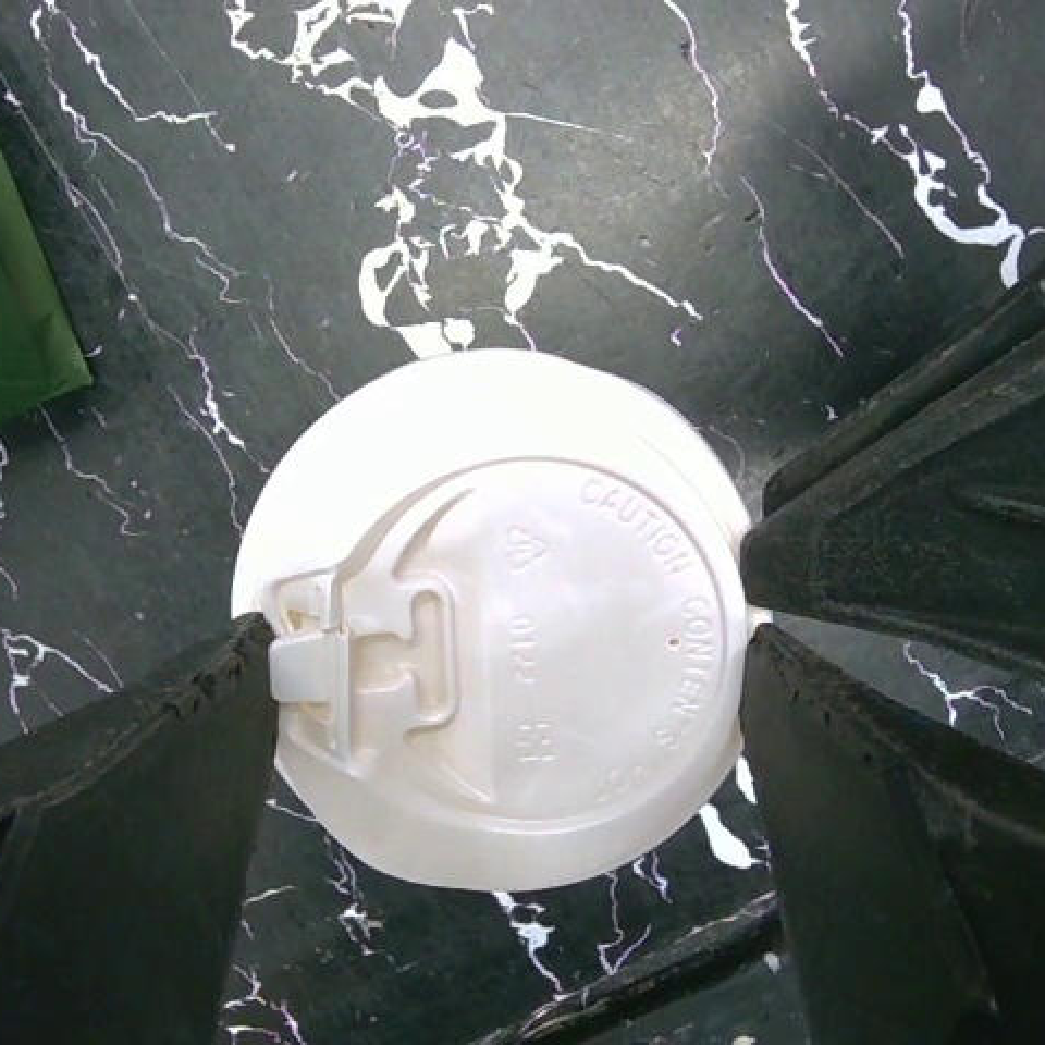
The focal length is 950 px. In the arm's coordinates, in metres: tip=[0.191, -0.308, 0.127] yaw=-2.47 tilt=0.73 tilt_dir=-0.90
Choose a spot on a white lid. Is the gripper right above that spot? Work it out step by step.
White lid: pixel (486, 571)
Spot straight below the gripper: (509, 643)
Offset right in the image ≈ -0.004 m
Offset up in the image ≈ 0.013 m
Image right, in the arm's axes = (cos(yaw), sin(yaw)) = (cos(-2.47), sin(-2.47)) = (-0.783, -0.622)
Image up, in the arm's axes = (-sin(yaw), cos(yaw)) = (0.622, -0.783)
Move = offset right * image right + offset up * image up = -0.004 * (-0.783, -0.622) + 0.013 * (0.622, -0.783) = (0.011, -0.008) m
New position = tip + move = (0.191, -0.308) + (0.011, -0.008) = (0.202, -0.316) m
Distance to move = sqrt(0.011^2 + (-0.008)^2) = 0.014 m
Lined up (within 0.02 m)? 0.014 < 0.02, so yes
